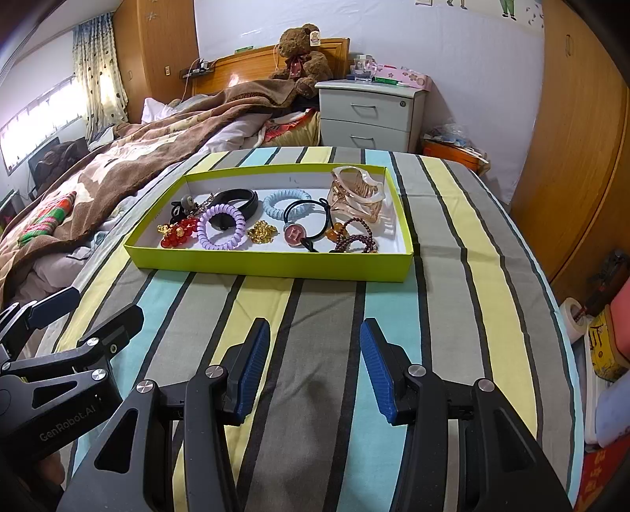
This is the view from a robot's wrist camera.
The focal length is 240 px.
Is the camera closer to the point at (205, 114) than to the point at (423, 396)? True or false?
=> False.
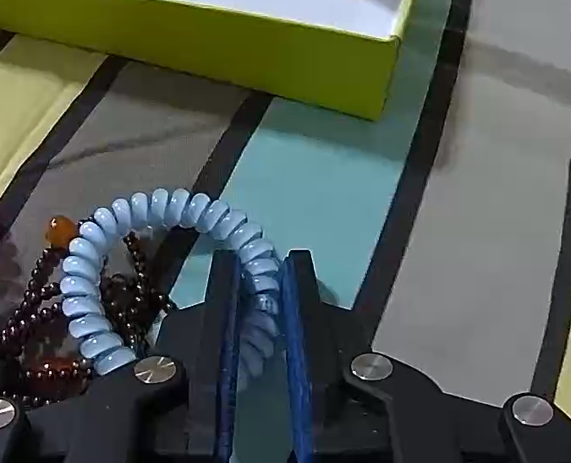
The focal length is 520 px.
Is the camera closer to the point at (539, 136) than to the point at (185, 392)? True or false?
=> False.
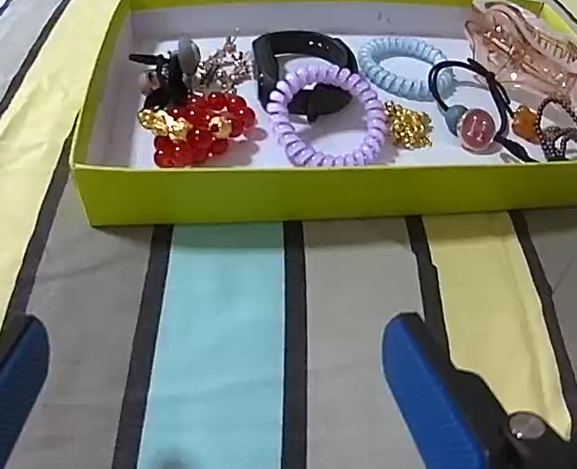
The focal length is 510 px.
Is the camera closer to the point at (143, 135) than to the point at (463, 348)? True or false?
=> False.
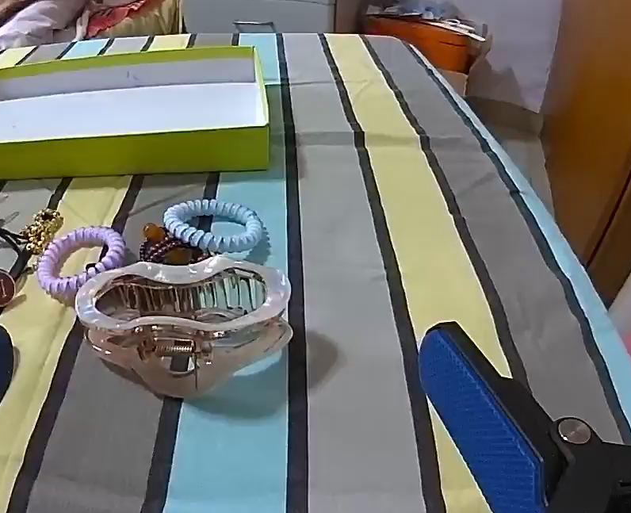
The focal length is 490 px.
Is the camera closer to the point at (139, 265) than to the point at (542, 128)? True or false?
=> True.
